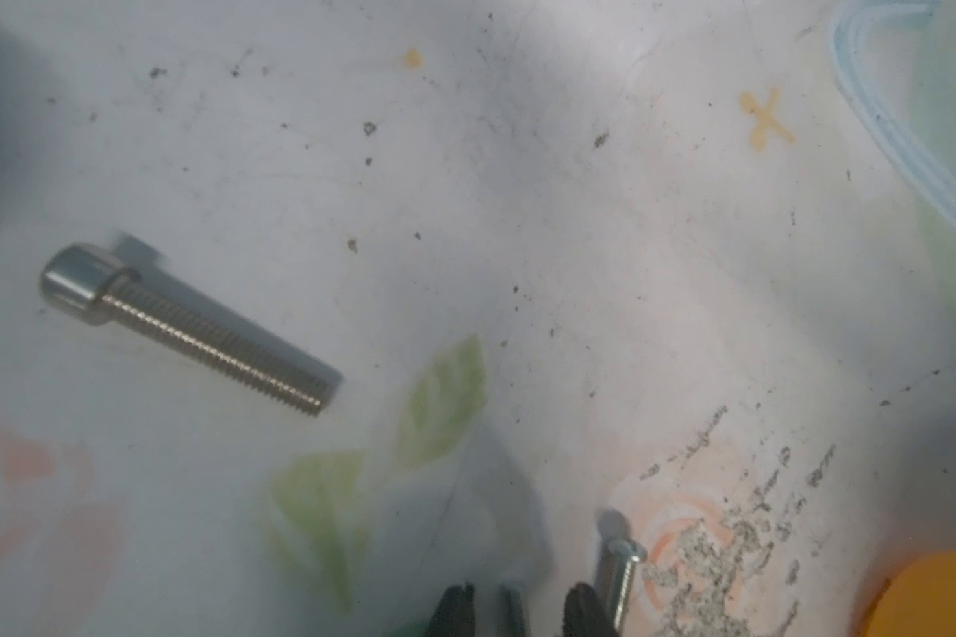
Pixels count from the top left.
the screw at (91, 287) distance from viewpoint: 74 millimeters.
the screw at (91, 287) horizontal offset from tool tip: 72 millimeters left.
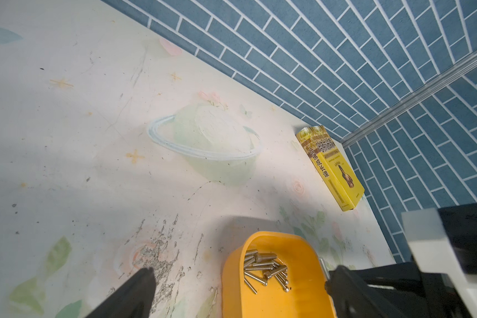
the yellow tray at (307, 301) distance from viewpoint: 299 millimeters.
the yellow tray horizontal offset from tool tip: 107 millimeters right.
